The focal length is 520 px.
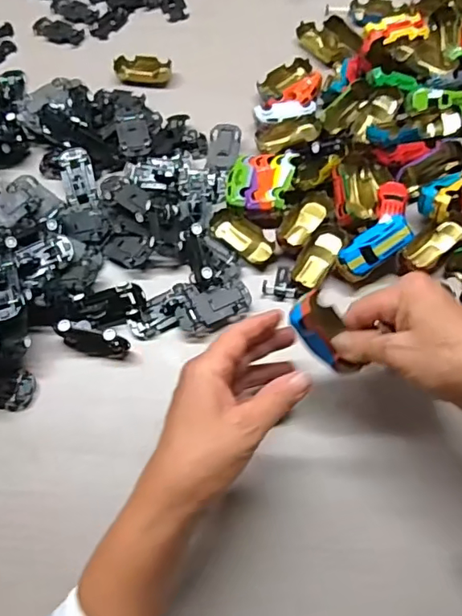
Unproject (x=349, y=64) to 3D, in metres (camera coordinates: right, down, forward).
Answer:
(0.123, -0.255, 0.545)

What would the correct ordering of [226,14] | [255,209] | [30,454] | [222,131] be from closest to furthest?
[30,454] → [255,209] → [222,131] → [226,14]

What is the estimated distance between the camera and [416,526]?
1.249ft

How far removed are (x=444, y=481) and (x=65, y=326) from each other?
0.314 meters

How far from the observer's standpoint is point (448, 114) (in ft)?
1.663

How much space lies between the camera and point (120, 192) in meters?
0.482

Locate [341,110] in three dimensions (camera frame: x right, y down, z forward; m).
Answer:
(0.114, -0.205, 0.541)

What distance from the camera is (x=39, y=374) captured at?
17.05 inches

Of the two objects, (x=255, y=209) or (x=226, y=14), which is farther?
(x=226, y=14)

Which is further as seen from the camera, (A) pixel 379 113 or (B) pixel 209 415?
(A) pixel 379 113

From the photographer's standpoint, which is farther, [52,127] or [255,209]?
[52,127]

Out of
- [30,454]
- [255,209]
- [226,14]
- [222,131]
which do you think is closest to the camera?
[30,454]

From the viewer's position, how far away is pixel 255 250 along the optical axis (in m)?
0.476

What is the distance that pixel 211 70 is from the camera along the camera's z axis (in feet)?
1.922

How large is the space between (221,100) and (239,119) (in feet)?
0.120

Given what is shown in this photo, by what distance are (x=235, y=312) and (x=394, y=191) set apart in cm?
18.2

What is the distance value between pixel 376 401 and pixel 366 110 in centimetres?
29.9

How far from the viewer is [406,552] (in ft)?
1.220

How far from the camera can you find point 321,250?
18.81 inches

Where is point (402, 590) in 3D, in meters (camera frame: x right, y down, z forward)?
(0.116, 0.191, 0.359)

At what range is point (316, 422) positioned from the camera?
415mm

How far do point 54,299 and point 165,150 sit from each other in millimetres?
188

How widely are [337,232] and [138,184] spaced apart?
19.5cm
